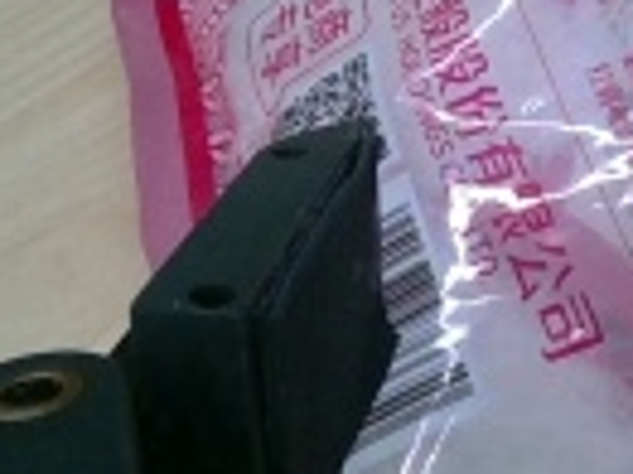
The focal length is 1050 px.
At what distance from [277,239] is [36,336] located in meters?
0.125

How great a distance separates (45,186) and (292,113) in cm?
7.1

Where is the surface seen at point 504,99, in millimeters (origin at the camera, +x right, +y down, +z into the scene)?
(26, -19, 144)

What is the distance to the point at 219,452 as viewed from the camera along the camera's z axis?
0.080 metres

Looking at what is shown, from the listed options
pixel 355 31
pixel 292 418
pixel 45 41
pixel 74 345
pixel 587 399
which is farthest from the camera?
pixel 45 41

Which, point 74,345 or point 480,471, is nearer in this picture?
point 480,471

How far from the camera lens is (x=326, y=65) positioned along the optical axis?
16.4cm

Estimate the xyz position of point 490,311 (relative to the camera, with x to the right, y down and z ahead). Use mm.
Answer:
(22, 10, 134)

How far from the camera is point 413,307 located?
0.452 ft

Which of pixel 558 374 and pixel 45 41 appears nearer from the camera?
pixel 558 374

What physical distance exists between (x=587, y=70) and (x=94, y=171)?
4.31 inches

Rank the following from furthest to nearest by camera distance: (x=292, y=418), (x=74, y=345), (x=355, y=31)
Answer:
(x=74, y=345)
(x=355, y=31)
(x=292, y=418)

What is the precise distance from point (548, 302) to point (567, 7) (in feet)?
0.142

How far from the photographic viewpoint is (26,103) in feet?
0.771

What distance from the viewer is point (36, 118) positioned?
9.12 inches

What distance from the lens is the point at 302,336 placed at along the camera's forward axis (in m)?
0.084

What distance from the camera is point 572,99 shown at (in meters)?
0.140

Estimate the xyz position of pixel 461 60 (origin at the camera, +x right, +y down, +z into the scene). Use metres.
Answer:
(0.020, -0.025, 0.148)

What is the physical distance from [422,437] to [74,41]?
0.142 meters

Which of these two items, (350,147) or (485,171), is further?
(485,171)

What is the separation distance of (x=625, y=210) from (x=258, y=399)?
7.1cm

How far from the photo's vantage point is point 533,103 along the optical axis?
0.142m

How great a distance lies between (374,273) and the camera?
4.18 inches
